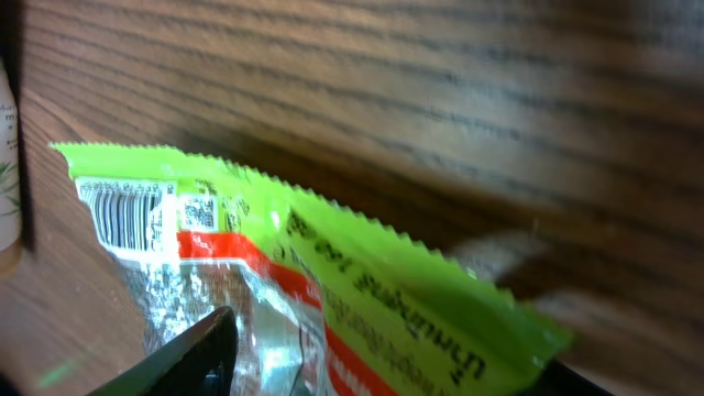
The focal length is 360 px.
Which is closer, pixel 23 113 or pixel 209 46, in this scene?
pixel 209 46

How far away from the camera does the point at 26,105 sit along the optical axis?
186mm

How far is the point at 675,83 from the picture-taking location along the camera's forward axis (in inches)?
2.55

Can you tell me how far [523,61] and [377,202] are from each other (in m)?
0.050

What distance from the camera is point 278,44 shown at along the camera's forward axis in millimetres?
102

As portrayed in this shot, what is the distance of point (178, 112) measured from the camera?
131mm

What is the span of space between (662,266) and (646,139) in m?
0.027

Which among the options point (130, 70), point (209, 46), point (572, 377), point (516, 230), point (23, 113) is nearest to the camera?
point (572, 377)

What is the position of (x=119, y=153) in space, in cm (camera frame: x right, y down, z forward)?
(-6.4, -1.2, 9.9)

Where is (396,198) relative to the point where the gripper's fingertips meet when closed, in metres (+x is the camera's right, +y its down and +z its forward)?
(0.013, -0.034, 0.004)

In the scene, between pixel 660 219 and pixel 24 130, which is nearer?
pixel 660 219

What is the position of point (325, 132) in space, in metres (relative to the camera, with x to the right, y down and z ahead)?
(-0.007, -0.019, 0.103)

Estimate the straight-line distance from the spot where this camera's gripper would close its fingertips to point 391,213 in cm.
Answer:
3.3

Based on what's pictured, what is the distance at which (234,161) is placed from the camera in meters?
0.124

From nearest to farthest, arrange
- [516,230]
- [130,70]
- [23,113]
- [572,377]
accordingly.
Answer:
[572,377] < [516,230] < [130,70] < [23,113]

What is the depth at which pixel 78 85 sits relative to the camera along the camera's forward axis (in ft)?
0.516

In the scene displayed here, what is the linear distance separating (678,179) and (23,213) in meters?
0.321

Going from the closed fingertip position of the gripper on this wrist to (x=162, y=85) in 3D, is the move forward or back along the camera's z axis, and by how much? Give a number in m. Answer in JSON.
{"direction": "forward", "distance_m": 0.036}

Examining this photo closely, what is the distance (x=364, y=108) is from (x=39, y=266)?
10.95 inches

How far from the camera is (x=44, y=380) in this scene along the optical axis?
323 millimetres

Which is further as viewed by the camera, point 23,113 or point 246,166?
point 23,113

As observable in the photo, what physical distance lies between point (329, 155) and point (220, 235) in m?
0.039

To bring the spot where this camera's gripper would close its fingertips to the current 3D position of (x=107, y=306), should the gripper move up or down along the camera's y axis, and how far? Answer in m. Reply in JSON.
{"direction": "down", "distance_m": 0.030}

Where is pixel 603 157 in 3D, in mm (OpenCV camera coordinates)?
(53, -8, 73)

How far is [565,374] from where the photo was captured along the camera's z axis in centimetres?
6.0

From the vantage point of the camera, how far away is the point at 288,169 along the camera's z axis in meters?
0.114
